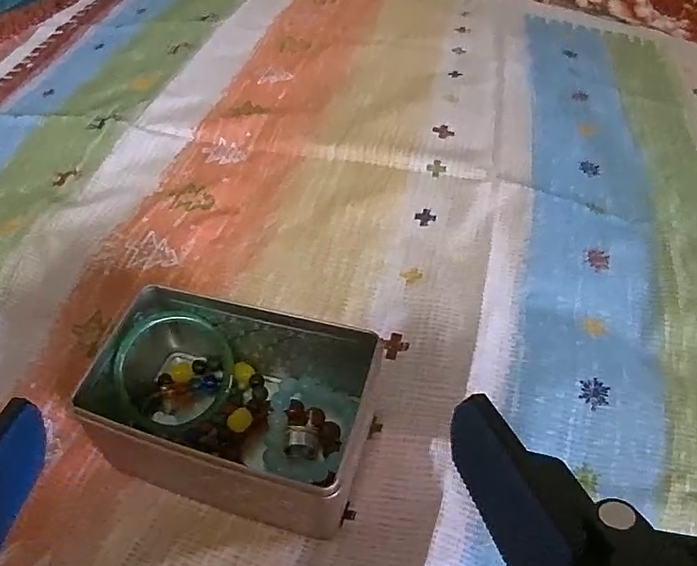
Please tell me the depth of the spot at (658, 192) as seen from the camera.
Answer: About 44.1 cm.
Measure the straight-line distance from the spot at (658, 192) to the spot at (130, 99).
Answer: About 54.2 cm.
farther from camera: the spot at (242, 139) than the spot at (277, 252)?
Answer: Yes.
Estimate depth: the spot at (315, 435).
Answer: About 30.0 cm.
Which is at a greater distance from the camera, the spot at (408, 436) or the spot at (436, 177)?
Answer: The spot at (436, 177).
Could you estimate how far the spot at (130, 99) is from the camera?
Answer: About 52.4 cm.
